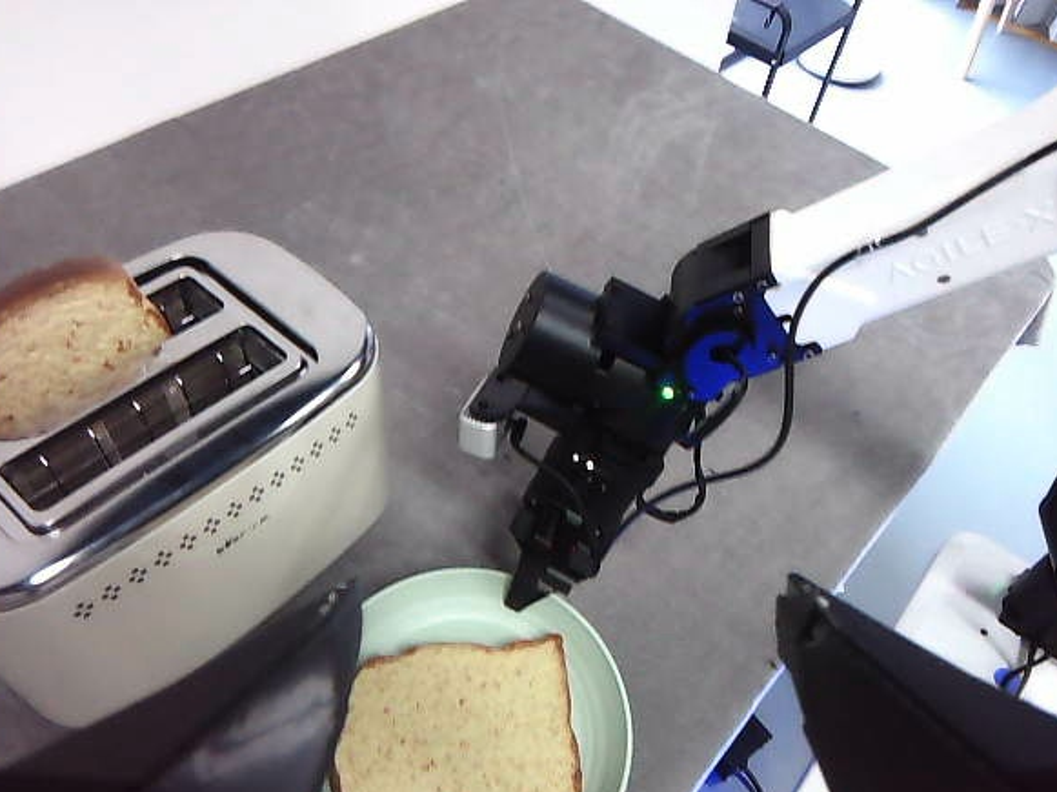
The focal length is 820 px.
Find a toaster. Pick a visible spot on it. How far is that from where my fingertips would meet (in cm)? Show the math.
Where the fingertips would meet: pixel (571, 604), depth ~ 13.3 cm
Toaster: pixel (195, 530), depth ~ 40.5 cm
Forward = object depth - fingertip depth = 40.5 - 13.3 = 27.2 cm
Right of the fingertips ~ -18.4 cm
Down from the fingertips ~ 1.8 cm
Straight-line distance = sqrt(forward**2 + right**2 + down**2) = sqrt(27.2**2 + (-18.4)**2 + 1.8**2) = 32.9 cm
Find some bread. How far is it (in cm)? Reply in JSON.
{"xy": [461, 732], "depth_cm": 49.8}
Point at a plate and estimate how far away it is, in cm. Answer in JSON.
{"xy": [603, 703], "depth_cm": 52.0}
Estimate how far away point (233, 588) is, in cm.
46.9
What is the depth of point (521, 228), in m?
0.813
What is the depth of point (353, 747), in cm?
48.4
